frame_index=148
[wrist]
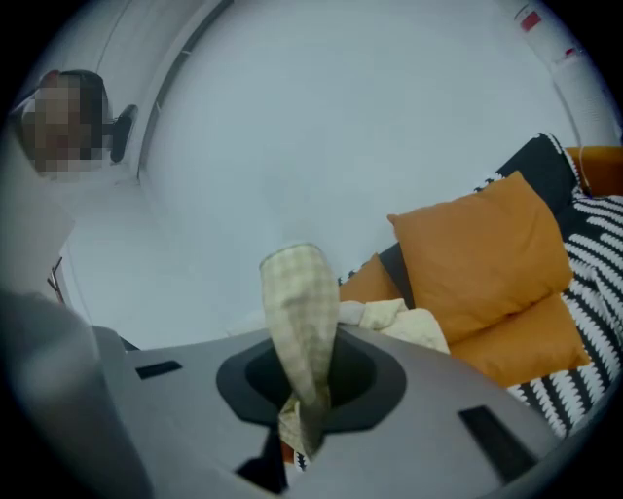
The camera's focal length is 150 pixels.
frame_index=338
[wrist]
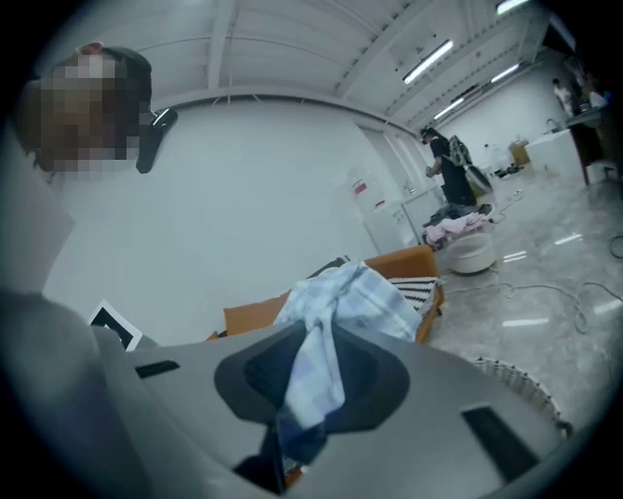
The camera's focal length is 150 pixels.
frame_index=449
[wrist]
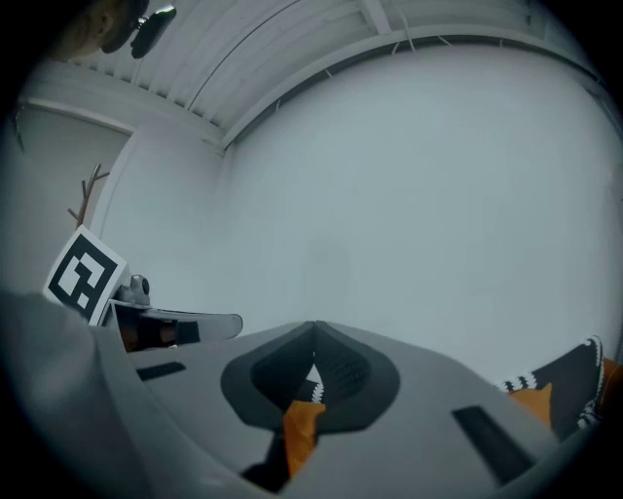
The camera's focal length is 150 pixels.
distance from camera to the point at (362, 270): 51.7 centimeters
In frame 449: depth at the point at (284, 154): 80.6 centimeters
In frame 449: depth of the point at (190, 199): 96.0 centimeters
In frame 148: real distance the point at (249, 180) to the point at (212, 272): 70.4 centimeters
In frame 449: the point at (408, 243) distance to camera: 44.9 centimeters
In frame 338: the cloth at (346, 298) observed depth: 10.8 centimeters
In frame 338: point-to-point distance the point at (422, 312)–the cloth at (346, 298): 64.8 centimeters
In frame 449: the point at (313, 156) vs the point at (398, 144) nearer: the point at (398, 144)
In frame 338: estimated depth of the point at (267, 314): 66.6 centimeters
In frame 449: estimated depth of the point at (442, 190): 39.6 centimeters
